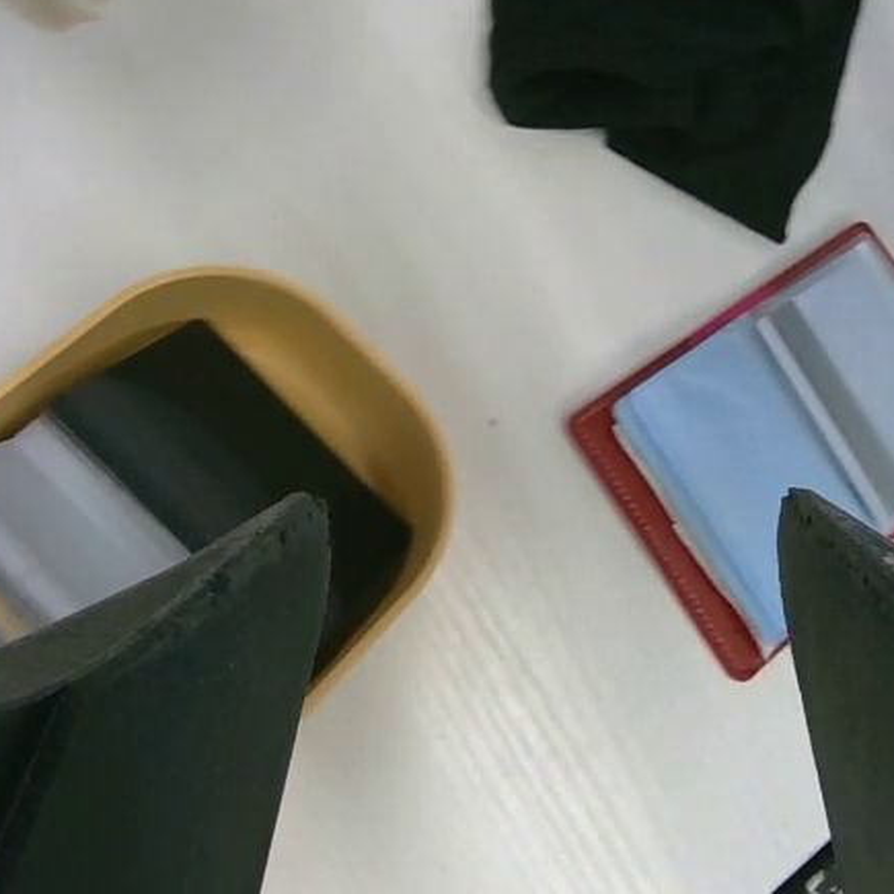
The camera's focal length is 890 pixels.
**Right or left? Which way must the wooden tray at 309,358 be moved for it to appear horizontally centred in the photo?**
right

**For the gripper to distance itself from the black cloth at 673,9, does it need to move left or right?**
left

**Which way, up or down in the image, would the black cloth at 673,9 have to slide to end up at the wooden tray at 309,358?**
down

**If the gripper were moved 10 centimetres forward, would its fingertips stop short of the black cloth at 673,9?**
yes

